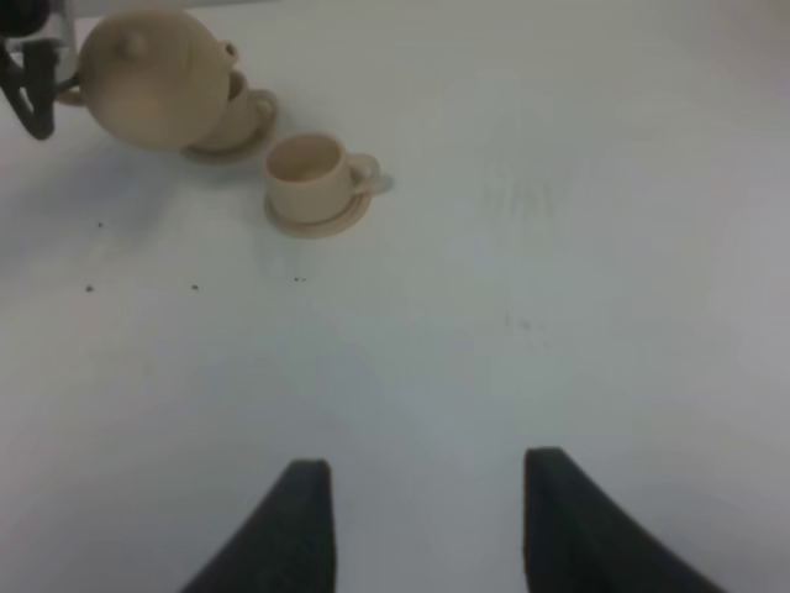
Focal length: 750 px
Operator: Tell me the end-effector-frame translation to the domed lid.
A. 0.133 meters to the left, 0.026 meters up, 0.365 meters forward
B. 0.133 meters to the right, 0.026 meters up, 0.365 meters forward
C. 0.133 meters to the right, 0.026 meters down, 0.365 meters forward
D. 0.133 meters to the left, 0.026 meters down, 0.365 meters forward
Robot: A
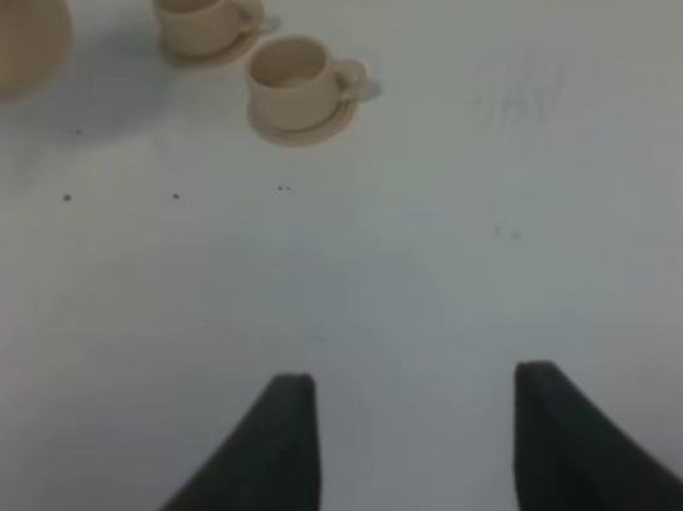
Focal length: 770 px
Operator: Tell me the end-effector-frame translation to the brown teapot.
A. 0.189 meters to the left, 0.010 meters up, 0.340 meters forward
B. 0.189 meters to the right, 0.010 meters up, 0.340 meters forward
Robot: A
